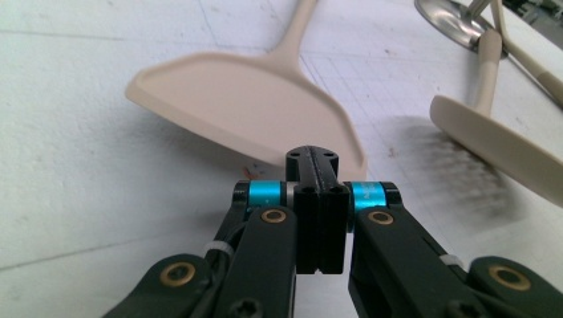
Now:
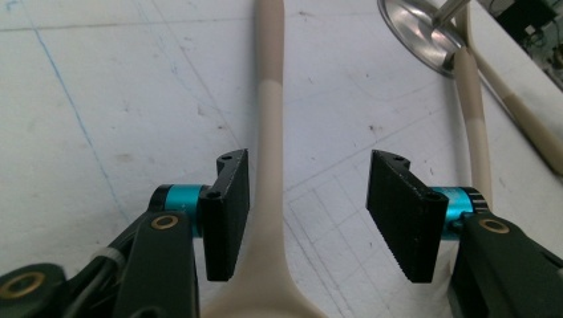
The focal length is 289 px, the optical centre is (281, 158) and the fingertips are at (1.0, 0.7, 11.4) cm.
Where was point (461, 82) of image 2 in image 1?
[482, 47]
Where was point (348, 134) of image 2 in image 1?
[365, 48]
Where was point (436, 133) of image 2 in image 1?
[450, 73]
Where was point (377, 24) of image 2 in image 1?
[411, 11]
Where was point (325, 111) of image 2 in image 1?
[350, 33]
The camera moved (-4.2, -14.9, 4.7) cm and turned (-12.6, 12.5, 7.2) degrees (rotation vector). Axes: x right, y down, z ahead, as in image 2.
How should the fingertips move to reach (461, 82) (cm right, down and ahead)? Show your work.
Same point in image 1: (482, 47)
Lens distortion: small
Corrected for the turn = (482, 47) rotated by (12.6, -12.5, -7.2) degrees = (398, -37)
Parallax in y = -37 - 82 = -119 px
Pixels from centre = -37 - 158 = -195 px
Depth = (focal length * move down - pixels from centre * move ahead) / parallax = (289 * (-14.9) - (-195) * 4.7) / (-119) = (-4306.1 - (-916.5)) / (-119) = -3389.6 / (-119) = 28.5 cm
Right of the camera ≈ 17.9 cm
Down from the camera ≈ -7.6 cm
Offset = (right, down, depth) - fingertips = (17.9, -7.6, 28.5) - (1.0, 0.7, 11.4) = (16.9, -8.3, 17.1) cm
Between the fingers? no
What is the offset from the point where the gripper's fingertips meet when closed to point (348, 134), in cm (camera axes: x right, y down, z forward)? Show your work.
Same point in image 1: (365, 48)
Lens distortion: small
Corrected for the turn = (365, 48) rotated by (12.6, -12.5, -7.2) degrees = (286, -34)
Parallax in y = -34 - 134 = -168 px
Pixels from centre = -34 - 158 = -192 px
Depth = (focal length * move down - pixels from centre * move ahead) / parallax = (289 * (-14.9) - (-192) * 4.7) / (-168) = (-4306.1 - (-902.4)) / (-168) = -3403.7 / (-168) = 20.3 cm
Right of the camera = (x - centre x) * depth / focal length = (348 - 281) * 20.3 / 289 = 4.7 cm
Down from the camera = (y - centre y) * depth / focal length = (134 - 158) * 20.3 / 289 = -1.7 cm
Offset = (right, down, depth) - fingertips = (4.7, -1.7, 20.3) - (1.0, 0.7, 11.4) = (3.7, -2.4, 8.9) cm
Between the fingers? no
